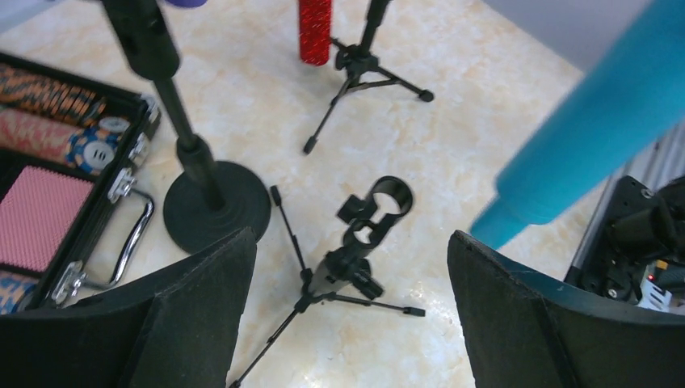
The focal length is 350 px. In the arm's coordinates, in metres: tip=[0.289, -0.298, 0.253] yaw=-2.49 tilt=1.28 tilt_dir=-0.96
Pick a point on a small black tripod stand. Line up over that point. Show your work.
Small black tripod stand: at (373, 212)
Going straight down, the gripper lands at: (334, 262)
Gap right in the image ≈ 0.023 m
Gap up in the image ≈ 0.032 m
Image right, in the arm's axes = (cos(yaw), sin(yaw)) = (cos(-2.49), sin(-2.49)) = (-0.795, -0.606)
Image up, in the arm's axes = (-sin(yaw), cos(yaw)) = (0.606, -0.795)
Move = gap right × image right + gap up × image up = 0.023 × (-0.795, -0.606) + 0.032 × (0.606, -0.795) = (0.001, -0.039) m
Target = tip + move = (0.289, -0.298) + (0.001, -0.039) = (0.290, -0.337) m
Distance to move = √(0.001² + (-0.039)²) = 0.039 m
Lined up before the move (within 0.02 m)? 0.039 ≥ 0.02, so no
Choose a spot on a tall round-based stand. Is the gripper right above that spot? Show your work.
Tall round-based stand: at (214, 206)
Going straight down, the gripper lands at: (334, 262)
Gap right in the image ≈ -0.103 m
Gap up in the image ≈ 0.085 m
Image right, in the arm's axes = (cos(yaw), sin(yaw)) = (cos(-2.49), sin(-2.49)) = (-0.795, -0.606)
Image up, in the arm's axes = (-sin(yaw), cos(yaw)) = (0.606, -0.795)
Move = gap right × image right + gap up × image up = -0.103 × (-0.795, -0.606) + 0.085 × (0.606, -0.795) = (0.133, -0.005) m
Target = tip + move = (0.289, -0.298) + (0.133, -0.005) = (0.422, -0.303) m
Distance to move = √(0.133² + (-0.005)²) = 0.133 m
Lined up (within 0.02 m)? 0.133 ≥ 0.02, so no
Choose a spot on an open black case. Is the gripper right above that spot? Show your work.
Open black case: at (121, 190)
Going straight down, the gripper lands at: (334, 262)
Gap right in the image ≈ -0.190 m
Gap up in the image ≈ 0.094 m
Image right, in the arm's axes = (cos(yaw), sin(yaw)) = (cos(-2.49), sin(-2.49)) = (-0.795, -0.606)
Image up, in the arm's axes = (-sin(yaw), cos(yaw)) = (0.606, -0.795)
Move = gap right × image right + gap up × image up = -0.190 × (-0.795, -0.606) + 0.094 × (0.606, -0.795) = (0.208, 0.040) m
Target = tip + move = (0.289, -0.298) + (0.208, 0.040) = (0.497, -0.258) m
Distance to move = √(0.208² + 0.040²) = 0.212 m
Lined up (within 0.02 m)? 0.212 ≥ 0.02, so no
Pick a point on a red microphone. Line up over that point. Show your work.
Red microphone: at (315, 28)
Going straight down, the gripper lands at: (334, 262)
Gap right in the image ≈ -0.015 m
Gap up in the image ≈ 0.286 m
Image right, in the arm's axes = (cos(yaw), sin(yaw)) = (cos(-2.49), sin(-2.49)) = (-0.795, -0.606)
Image up, in the arm's axes = (-sin(yaw), cos(yaw)) = (0.606, -0.795)
Move = gap right × image right + gap up × image up = -0.015 × (-0.795, -0.606) + 0.286 × (0.606, -0.795) = (0.185, -0.218) m
Target = tip + move = (0.289, -0.298) + (0.185, -0.218) = (0.474, -0.516) m
Distance to move = √(0.185² + (-0.218)²) = 0.286 m
Lined up before the move (within 0.02 m)? 0.286 ≥ 0.02, so no
